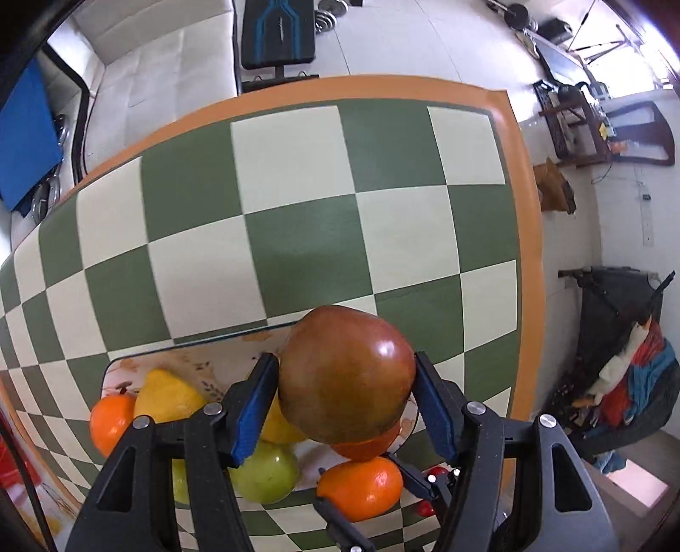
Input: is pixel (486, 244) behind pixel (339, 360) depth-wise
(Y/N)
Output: Y
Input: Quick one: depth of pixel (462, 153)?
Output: 19 centimetres
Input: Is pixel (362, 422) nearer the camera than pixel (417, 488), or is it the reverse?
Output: Pixel (362, 422)
